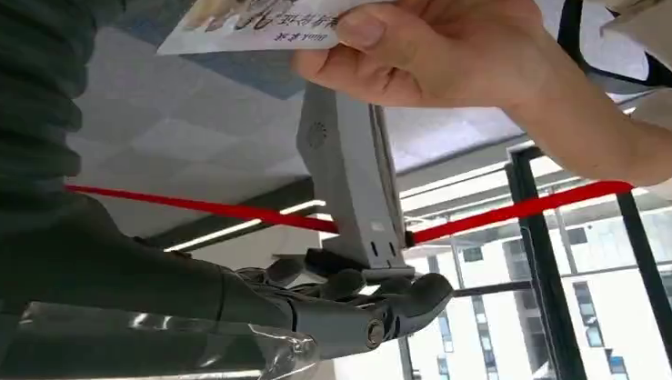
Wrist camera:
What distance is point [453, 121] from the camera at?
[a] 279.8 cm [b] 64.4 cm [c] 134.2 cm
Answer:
[a]
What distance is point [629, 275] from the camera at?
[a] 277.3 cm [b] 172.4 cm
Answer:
[a]
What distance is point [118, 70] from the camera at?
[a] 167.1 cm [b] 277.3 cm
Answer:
[a]
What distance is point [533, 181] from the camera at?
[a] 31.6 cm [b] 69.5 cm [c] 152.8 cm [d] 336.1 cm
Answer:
[d]
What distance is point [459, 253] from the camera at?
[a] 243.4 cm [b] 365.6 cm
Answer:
[b]
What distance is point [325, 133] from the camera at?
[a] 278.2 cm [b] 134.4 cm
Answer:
[b]
